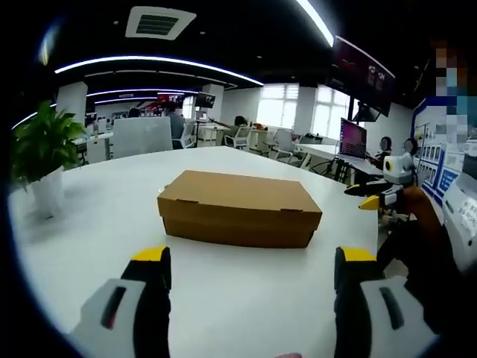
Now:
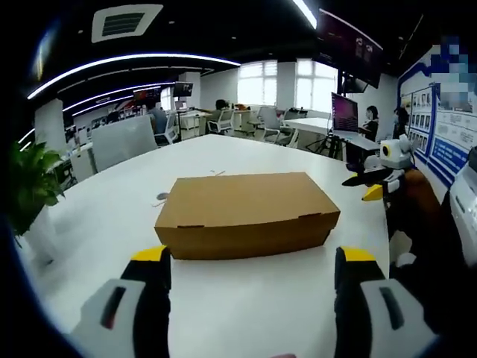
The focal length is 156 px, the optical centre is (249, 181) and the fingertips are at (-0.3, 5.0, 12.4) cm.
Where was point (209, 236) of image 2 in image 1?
[202, 214]
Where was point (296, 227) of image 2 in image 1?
[279, 221]
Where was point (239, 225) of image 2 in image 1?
[230, 207]
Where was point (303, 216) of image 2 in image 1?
[285, 210]
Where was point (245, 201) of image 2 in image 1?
[239, 192]
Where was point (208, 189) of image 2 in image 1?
[210, 179]
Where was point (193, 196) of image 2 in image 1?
[196, 182]
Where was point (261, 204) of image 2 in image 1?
[252, 196]
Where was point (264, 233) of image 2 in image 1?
[251, 221]
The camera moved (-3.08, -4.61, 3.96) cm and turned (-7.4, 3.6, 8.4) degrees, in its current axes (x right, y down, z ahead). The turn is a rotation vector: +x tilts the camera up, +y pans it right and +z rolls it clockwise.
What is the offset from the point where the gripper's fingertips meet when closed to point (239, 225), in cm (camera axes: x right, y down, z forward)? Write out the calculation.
In image 1: (230, 207)
Lens distortion: small
Without the rotation = (230, 207) rotated by (7.4, -3.6, -8.4) degrees = (223, 190)
Shift in y = 190 - 225 = -35 px
Pixels from centre = 190 - 181 = 9 px
Depth = (focal length × move down - pixels from centre × move ahead) / shift = (156 × (-4.61) - 9 × 3.96) / (-35) = (-719.16 - 35.64) / (-35) = -754.8 / (-35) = 21.6 cm
Right of the camera ≈ -1.4 cm
Down from the camera ≈ 6.3 cm
From the fingertips = (right, down, depth) - fingertips = (-1.4, 6.3, 21.6) - (-0.3, 5.0, 12.4) = (-1.1, 1.3, 9.2) cm
Between the fingers? no
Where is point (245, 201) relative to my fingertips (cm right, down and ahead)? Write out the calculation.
In image 1: (239, 192)
Lens distortion: small
Without the rotation = (239, 192) rotated by (7.4, -3.6, -8.4) degrees = (229, 174)
Shift in y = 174 - 201 = -27 px
Pixels from centre = 174 - 181 = -7 px
Depth = (focal length × move down - pixels from centre × move ahead) / shift = (156 × (-4.61) - (-7) × 3.96) / (-27) = (-719.16 - (-27.72)) / (-27) = -691.44 / (-27) = 25.6 cm
Right of the camera = (x - centre x) × depth / focal length = (245 - 249) × 25.6 / 156 = -0.7 cm
Down from the camera = (y - centre y) × depth / focal length = (201 - 181) × 25.6 / 156 = 3.3 cm
From the fingertips = (right, down, depth) - fingertips = (-0.7, 3.3, 25.6) - (-0.3, 5.0, 12.4) = (-0.4, -1.7, 13.2) cm
Between the fingers? no
